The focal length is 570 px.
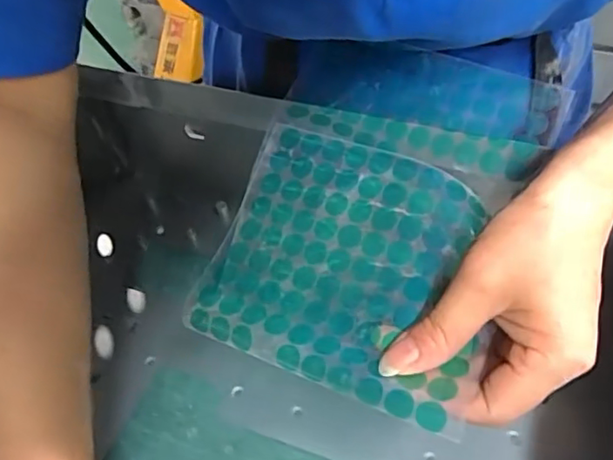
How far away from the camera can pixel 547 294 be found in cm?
20.2

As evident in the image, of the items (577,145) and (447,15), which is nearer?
(577,145)

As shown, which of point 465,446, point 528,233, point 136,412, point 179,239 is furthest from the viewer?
point 179,239

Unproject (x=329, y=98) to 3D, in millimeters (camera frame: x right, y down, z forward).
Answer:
(13, -74, 317)

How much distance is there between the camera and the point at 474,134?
0.943 feet

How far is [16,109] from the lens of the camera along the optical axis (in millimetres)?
270

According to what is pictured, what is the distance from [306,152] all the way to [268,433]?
0.552ft

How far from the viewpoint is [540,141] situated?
0.911 feet

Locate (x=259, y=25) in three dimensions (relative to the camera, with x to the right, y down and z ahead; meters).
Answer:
(-0.023, -0.101, 0.280)

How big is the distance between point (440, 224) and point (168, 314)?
22.1 centimetres

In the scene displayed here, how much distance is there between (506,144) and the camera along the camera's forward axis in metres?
0.281

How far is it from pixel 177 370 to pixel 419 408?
0.202 m

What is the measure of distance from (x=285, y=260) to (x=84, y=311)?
100 millimetres

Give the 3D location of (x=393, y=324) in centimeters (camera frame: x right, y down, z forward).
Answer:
(3.7, 4.0, 24.4)

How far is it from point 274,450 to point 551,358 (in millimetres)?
189

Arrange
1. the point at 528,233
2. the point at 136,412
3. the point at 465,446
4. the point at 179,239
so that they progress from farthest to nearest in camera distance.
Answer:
the point at 179,239 > the point at 136,412 > the point at 465,446 > the point at 528,233

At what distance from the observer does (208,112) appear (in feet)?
1.174

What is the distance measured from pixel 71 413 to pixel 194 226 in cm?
20.9

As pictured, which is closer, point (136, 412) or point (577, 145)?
point (577, 145)

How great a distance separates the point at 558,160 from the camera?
227 mm

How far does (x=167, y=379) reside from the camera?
1.214 ft

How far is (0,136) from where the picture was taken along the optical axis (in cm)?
26.6

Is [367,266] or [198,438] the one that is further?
[198,438]
